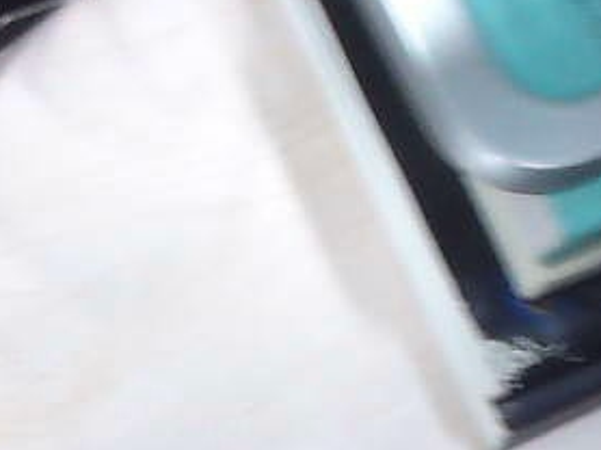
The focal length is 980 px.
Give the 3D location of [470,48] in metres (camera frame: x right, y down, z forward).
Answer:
(0.045, -0.046, 0.260)

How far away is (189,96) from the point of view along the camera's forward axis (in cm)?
36.4

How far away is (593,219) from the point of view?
0.254 m

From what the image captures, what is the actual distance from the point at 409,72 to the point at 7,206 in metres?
0.154

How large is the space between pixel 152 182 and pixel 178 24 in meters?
0.062

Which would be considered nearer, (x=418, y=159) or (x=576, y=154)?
(x=576, y=154)

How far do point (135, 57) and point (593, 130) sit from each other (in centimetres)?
18.2

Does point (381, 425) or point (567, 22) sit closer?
point (567, 22)

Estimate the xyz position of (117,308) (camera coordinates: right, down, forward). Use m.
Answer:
(-0.061, 0.028, 0.336)

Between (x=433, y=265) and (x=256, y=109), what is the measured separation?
9.9 centimetres

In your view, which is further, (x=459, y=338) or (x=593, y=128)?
(x=459, y=338)

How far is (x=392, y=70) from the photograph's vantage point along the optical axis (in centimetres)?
28.2

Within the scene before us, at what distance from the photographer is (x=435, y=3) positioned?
264 millimetres

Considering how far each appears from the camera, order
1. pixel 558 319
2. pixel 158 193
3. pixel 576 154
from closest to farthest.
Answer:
pixel 576 154, pixel 558 319, pixel 158 193

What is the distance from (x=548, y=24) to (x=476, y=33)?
22mm

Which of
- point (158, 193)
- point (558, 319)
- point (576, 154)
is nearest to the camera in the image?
point (576, 154)

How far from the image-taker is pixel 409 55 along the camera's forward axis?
0.862ft

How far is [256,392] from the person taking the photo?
327 mm

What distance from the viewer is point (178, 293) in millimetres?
339

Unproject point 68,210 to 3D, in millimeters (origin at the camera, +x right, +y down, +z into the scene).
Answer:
(-78, -4, 347)

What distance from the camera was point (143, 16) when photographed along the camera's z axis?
374mm

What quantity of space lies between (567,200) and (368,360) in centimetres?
10.6

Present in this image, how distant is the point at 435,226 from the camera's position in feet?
0.980
